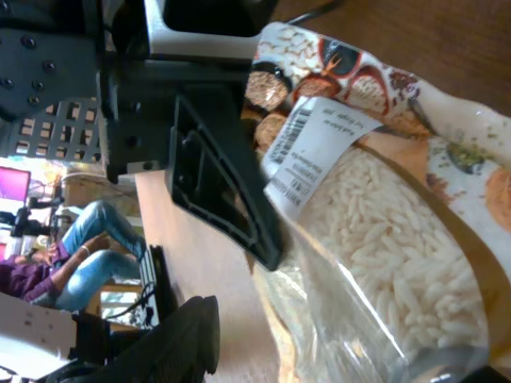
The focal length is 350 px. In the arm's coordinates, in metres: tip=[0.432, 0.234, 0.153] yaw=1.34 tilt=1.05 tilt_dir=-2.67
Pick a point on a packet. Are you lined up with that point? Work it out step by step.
Packet: at (410, 287)
Spot straight below the gripper: (328, 315)
Error right in the image ≈ 0.027 m
Error up in the image ≈ 0.007 m
Image right, in the arm's axes = (cos(yaw), sin(yaw)) = (cos(1.34), sin(1.34)) = (0.229, 0.973)
Image up, in the arm's axes = (-sin(yaw), cos(yaw)) = (-0.973, 0.229)
Move = error right * image right + error up * image up = 0.027 * (0.229, 0.973) + 0.007 * (-0.973, 0.229) = (-0.001, 0.028) m
New position = tip + move = (0.432, 0.234) + (-0.001, 0.028) = (0.431, 0.262) m
Distance to move = sqrt((-0.001)^2 + 0.028^2) = 0.028 m
Lined up (within 0.02 m)? 0.028 >= 0.02, so no
